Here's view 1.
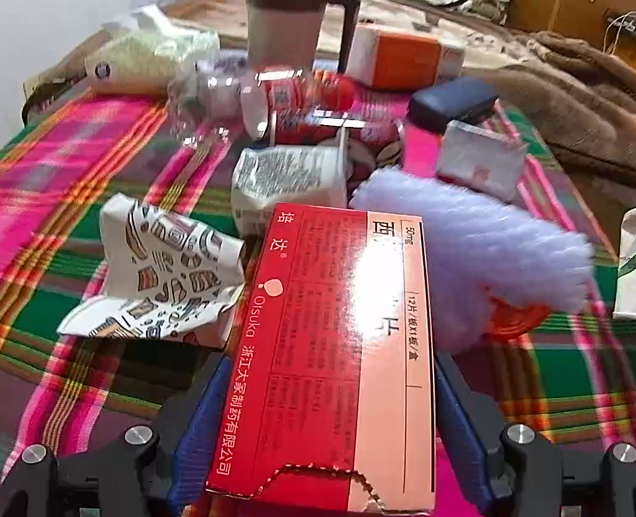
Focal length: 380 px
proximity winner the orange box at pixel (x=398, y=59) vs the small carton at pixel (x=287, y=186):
The small carton
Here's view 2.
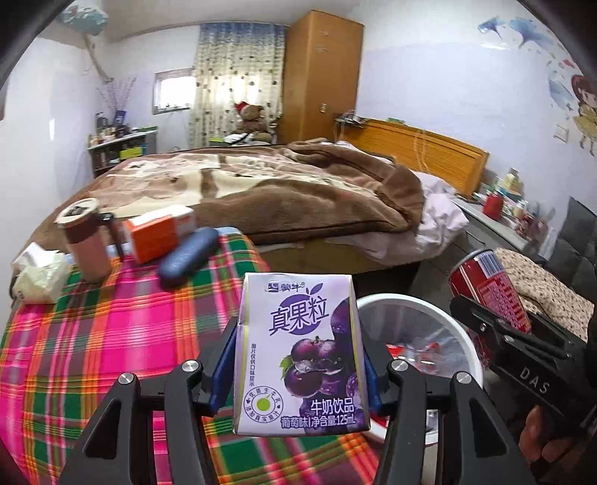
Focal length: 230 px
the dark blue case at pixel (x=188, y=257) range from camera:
34.5 centimeters
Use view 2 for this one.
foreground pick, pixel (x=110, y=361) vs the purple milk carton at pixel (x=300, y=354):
The purple milk carton at pixel (x=300, y=354)
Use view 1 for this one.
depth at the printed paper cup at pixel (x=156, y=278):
17.1 centimeters
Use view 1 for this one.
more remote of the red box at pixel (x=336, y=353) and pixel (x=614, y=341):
Pixel (x=614, y=341)
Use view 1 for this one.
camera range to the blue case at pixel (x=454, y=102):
35.1 centimeters
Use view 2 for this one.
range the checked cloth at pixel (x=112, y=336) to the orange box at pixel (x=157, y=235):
19.0 centimeters
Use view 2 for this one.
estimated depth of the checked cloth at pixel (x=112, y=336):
22.5 centimeters
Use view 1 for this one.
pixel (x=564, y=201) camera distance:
28.5 centimeters
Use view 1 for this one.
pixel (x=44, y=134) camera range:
29.0 centimeters
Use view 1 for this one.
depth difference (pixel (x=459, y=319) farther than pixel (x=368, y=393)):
7.1 centimeters
